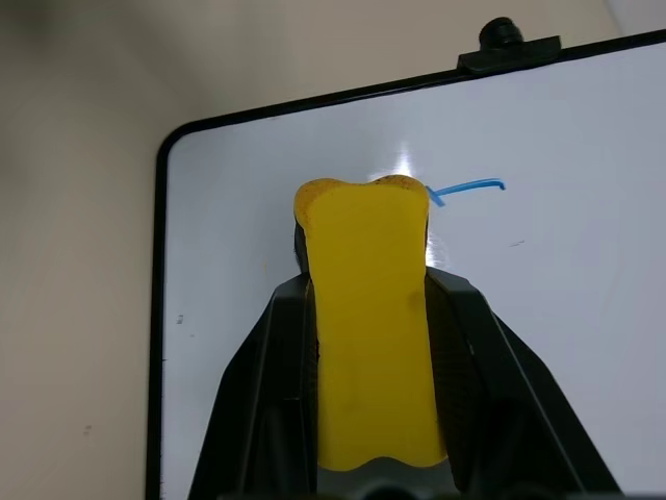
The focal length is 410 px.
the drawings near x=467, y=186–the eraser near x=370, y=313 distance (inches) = 2.3
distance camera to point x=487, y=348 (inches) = 2.6
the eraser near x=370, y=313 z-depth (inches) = 3.5
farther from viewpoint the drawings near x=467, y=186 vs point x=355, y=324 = drawings near x=467, y=186
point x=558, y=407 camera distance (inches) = 2.4
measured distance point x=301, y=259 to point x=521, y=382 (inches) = 2.6
